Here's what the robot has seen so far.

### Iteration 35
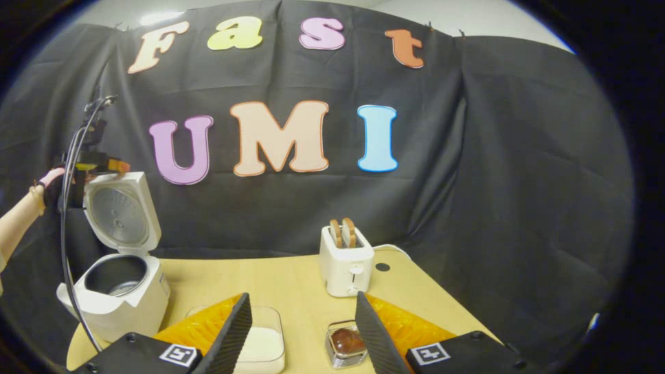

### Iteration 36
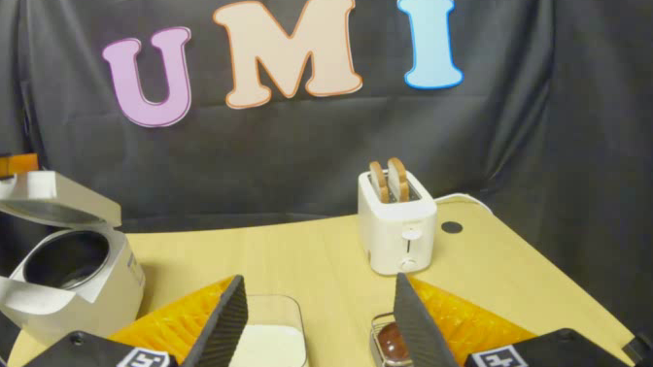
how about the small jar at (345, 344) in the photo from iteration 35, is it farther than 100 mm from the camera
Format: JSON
{"value": true}
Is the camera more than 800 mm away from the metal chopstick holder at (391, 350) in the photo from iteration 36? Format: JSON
{"value": false}
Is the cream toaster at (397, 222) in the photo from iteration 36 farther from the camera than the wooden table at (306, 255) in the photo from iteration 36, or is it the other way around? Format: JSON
{"value": "wooden table"}
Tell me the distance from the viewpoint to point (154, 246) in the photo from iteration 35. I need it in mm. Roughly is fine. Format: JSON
{"value_mm": 397}
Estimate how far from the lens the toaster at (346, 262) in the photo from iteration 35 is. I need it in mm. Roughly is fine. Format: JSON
{"value_mm": 531}
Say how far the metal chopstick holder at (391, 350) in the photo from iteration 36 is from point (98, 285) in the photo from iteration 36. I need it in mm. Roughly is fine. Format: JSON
{"value_mm": 425}
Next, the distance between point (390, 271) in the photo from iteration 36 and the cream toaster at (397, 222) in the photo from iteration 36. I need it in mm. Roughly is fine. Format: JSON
{"value_mm": 129}
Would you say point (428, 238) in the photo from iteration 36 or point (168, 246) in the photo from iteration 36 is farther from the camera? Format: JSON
{"value": "point (168, 246) in the photo from iteration 36"}
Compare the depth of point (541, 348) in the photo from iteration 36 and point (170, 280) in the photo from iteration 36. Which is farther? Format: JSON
{"value": "point (170, 280) in the photo from iteration 36"}
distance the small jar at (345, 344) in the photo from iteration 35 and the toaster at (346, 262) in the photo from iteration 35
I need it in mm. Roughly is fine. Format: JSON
{"value_mm": 248}
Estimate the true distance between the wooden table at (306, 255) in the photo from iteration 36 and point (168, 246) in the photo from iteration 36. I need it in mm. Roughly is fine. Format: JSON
{"value_mm": 363}
